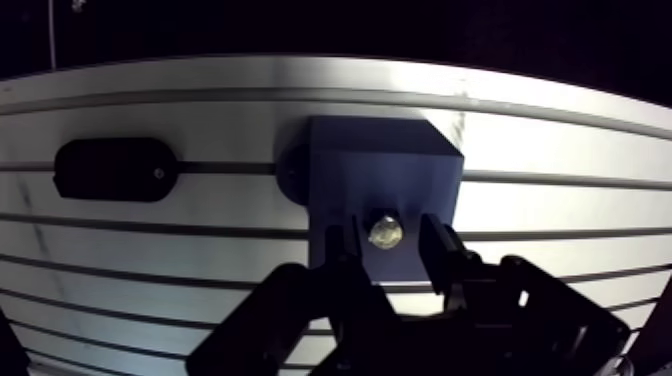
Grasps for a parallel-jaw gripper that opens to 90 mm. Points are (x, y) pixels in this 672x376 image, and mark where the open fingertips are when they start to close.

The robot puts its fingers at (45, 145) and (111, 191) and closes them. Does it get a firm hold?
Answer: No

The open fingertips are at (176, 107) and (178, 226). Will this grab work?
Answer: No

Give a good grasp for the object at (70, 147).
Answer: [[86, 126], [90, 204]]

